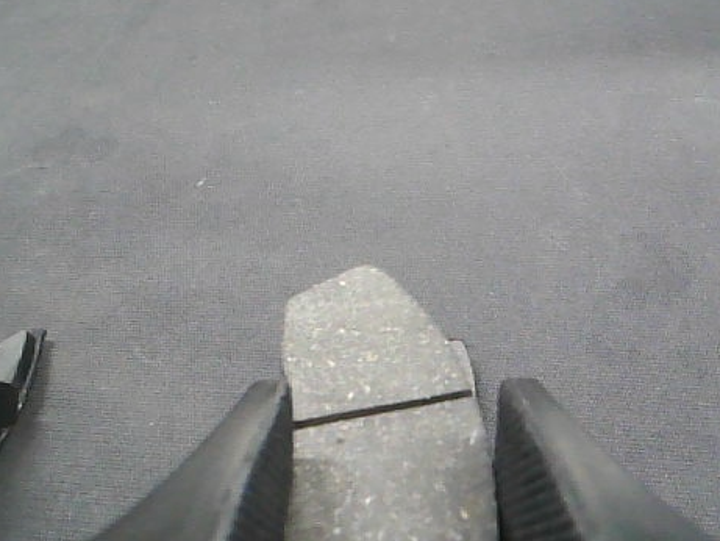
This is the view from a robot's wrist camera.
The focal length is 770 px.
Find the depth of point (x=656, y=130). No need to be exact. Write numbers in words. Five hundred thirty-nine millimetres
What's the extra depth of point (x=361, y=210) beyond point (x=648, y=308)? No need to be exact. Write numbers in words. Eighty-five millimetres
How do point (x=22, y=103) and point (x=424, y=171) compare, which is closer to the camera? Point (x=424, y=171)
